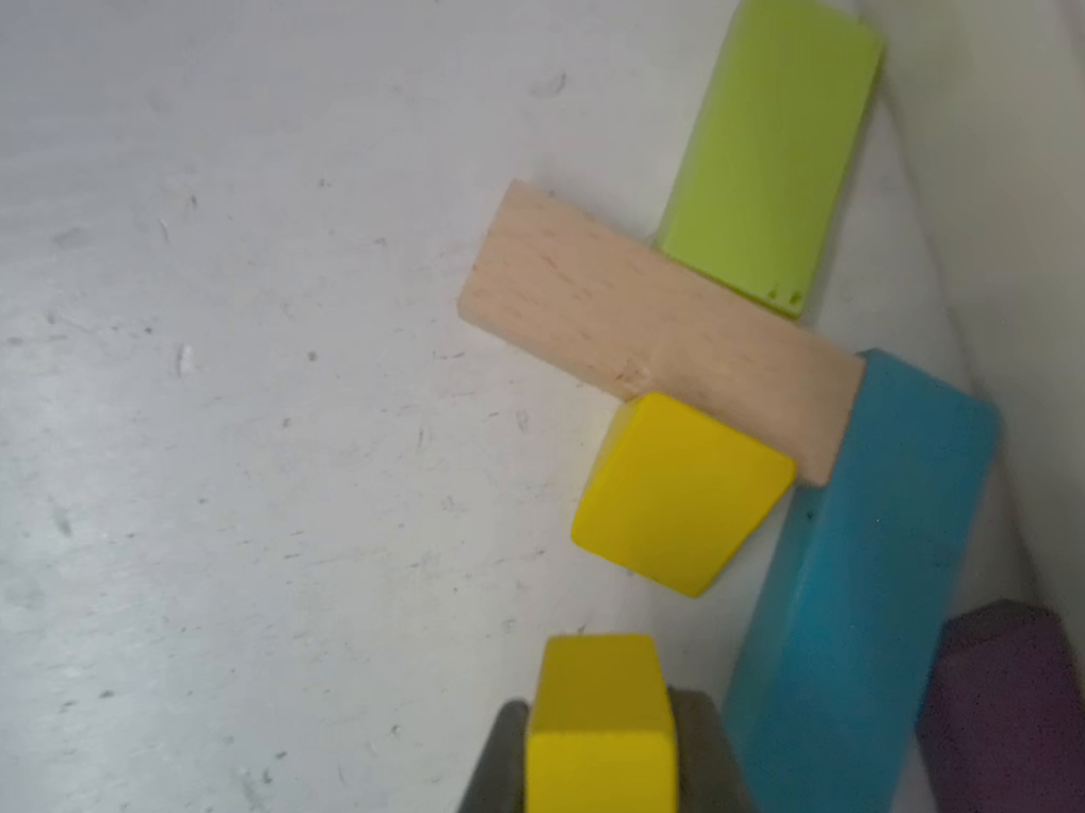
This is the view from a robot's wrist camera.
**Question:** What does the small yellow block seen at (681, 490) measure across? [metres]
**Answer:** 0.029 metres

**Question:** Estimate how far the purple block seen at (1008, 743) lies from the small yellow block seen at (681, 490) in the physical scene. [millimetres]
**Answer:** 72 millimetres

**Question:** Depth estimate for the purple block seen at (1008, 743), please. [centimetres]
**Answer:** 12.5 centimetres

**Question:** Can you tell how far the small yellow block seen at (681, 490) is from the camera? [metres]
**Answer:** 0.121 metres

